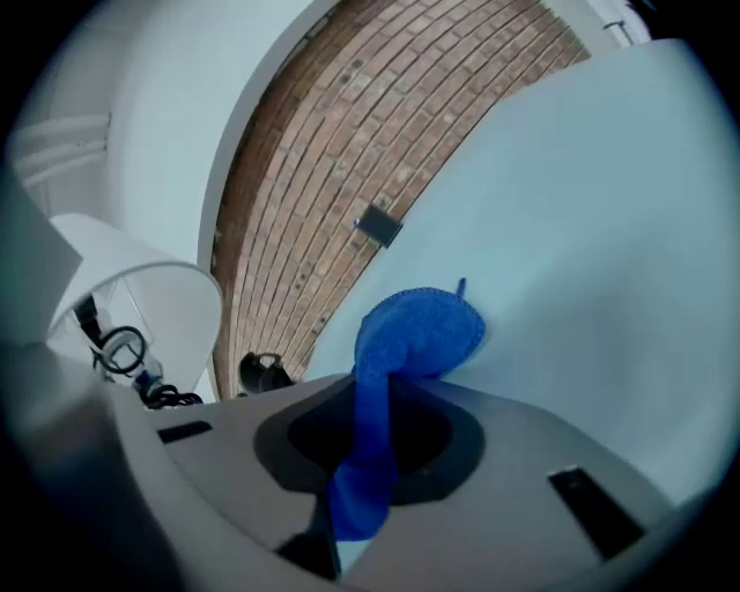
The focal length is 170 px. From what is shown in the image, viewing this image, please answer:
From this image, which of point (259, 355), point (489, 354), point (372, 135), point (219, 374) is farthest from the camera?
point (219, 374)

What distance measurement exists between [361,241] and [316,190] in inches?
9.80

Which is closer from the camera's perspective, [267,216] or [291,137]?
[291,137]

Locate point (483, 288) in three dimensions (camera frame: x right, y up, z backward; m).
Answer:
(0.094, 0.001, -0.135)

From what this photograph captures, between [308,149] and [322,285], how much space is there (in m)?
0.534

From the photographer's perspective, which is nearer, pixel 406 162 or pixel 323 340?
pixel 406 162

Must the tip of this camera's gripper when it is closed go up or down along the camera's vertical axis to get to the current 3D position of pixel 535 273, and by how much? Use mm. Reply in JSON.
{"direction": "up", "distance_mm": 64}

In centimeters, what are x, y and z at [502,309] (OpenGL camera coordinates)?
(9.4, -1.4, -11.0)

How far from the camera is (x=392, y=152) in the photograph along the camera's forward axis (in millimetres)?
483

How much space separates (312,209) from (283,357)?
966 millimetres

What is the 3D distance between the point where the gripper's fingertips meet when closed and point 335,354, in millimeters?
368

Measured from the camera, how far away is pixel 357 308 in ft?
1.605

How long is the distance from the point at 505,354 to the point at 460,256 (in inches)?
5.01

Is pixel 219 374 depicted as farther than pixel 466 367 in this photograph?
Yes

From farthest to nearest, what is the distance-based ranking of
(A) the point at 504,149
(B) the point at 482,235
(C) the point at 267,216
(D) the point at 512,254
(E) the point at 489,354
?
(C) the point at 267,216 → (A) the point at 504,149 → (B) the point at 482,235 → (D) the point at 512,254 → (E) the point at 489,354

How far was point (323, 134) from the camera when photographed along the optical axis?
459 millimetres

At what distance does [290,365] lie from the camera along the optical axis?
3.617 ft

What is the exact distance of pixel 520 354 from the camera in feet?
0.270

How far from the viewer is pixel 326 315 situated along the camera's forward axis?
33.09 inches

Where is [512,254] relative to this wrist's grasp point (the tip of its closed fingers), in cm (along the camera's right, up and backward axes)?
(12.3, 8.2, -1.5)

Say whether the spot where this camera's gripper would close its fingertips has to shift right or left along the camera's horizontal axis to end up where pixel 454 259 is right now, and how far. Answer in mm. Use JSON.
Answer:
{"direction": "right", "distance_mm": 104}

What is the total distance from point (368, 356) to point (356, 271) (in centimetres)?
62.9

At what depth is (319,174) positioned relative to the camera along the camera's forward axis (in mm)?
529

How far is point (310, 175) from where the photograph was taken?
1.742 ft

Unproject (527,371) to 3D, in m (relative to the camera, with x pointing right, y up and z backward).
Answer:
(0.086, -0.046, -0.074)

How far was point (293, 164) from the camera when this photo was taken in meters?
0.511

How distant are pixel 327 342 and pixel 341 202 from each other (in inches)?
19.85
